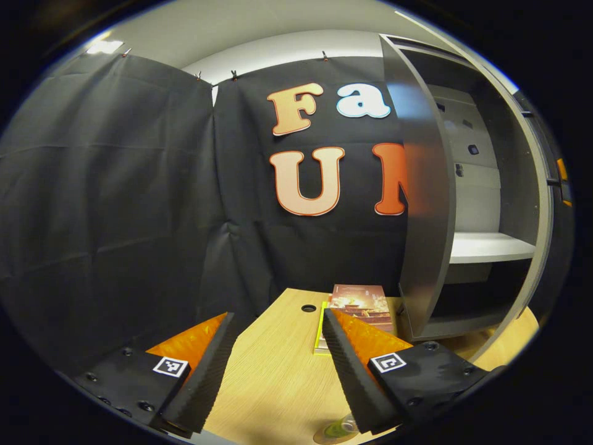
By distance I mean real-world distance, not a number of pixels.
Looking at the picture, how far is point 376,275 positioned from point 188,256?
2.538 feet

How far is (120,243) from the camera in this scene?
435 mm

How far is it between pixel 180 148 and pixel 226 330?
0.796 meters

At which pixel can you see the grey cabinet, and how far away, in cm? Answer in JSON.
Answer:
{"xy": [424, 247], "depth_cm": 38.6}

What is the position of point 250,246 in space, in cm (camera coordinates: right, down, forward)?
(-21.3, 13.0, 89.6)

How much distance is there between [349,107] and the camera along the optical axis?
67.2 centimetres

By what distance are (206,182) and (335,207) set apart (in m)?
0.556

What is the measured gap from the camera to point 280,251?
897mm

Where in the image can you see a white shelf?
[489, 247]

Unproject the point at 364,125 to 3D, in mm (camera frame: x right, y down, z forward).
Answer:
(278, -430, 665)

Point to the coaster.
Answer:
(327, 437)

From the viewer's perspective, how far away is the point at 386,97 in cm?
61.0

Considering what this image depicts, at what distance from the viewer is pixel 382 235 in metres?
0.713

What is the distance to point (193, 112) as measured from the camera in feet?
2.204

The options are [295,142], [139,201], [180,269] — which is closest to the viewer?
[139,201]

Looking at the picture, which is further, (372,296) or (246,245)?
(246,245)

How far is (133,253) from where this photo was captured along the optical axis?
47.9 centimetres

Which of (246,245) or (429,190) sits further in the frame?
(246,245)

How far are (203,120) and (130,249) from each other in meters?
0.709

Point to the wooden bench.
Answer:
(276, 383)

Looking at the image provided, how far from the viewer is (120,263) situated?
0.430m
